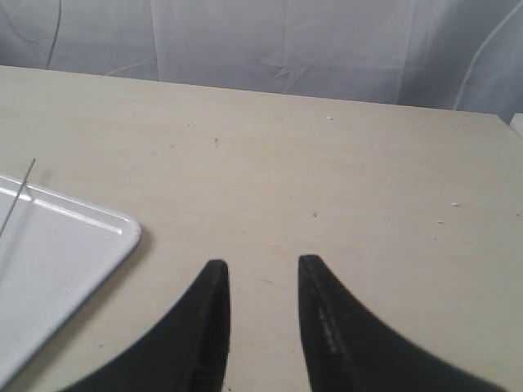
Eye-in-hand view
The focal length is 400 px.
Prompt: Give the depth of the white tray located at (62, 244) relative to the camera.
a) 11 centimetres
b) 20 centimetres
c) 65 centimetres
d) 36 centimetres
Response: d

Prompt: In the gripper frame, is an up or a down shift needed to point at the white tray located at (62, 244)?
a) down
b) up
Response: a

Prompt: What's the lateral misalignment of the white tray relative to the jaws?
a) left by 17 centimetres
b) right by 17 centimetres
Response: a

